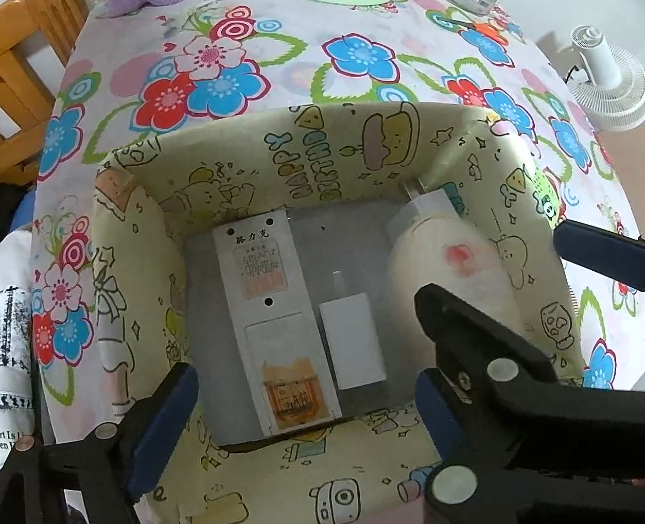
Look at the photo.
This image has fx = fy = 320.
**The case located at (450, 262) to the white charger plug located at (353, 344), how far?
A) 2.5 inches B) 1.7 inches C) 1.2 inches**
A

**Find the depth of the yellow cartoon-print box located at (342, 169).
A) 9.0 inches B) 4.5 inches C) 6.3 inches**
C

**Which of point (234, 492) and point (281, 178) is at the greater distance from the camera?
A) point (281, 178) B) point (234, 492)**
A

